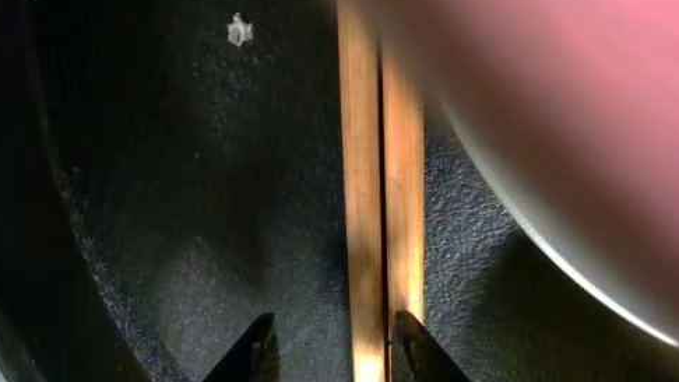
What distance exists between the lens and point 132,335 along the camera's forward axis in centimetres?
11.8

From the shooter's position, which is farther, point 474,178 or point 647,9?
point 474,178

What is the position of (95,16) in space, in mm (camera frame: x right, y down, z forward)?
(-51, -37, 93)

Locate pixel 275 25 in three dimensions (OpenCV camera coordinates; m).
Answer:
(-0.013, -0.033, 0.089)

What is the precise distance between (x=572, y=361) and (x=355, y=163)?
68 millimetres

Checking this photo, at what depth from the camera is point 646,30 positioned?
2.91 inches

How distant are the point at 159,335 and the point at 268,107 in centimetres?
6.7

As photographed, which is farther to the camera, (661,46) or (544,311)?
(544,311)

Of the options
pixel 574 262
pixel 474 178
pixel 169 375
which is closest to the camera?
pixel 574 262

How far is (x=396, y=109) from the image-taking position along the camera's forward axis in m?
0.09

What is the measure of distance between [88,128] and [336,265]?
0.06 metres

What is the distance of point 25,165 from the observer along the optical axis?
0.331 ft

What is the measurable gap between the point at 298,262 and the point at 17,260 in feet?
0.21

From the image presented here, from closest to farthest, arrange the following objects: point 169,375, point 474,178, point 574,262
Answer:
point 574,262, point 474,178, point 169,375

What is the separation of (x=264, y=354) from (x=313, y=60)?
56 mm

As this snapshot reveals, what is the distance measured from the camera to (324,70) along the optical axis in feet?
0.30

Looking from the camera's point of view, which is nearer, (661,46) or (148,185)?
(661,46)

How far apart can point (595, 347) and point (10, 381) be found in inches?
5.18

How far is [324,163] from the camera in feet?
0.32

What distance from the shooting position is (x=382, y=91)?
87 mm

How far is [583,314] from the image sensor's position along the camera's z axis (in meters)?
0.10

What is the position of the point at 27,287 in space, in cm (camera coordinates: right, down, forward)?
(-7.1, 2.2, 10.3)

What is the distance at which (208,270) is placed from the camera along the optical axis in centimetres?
10.9
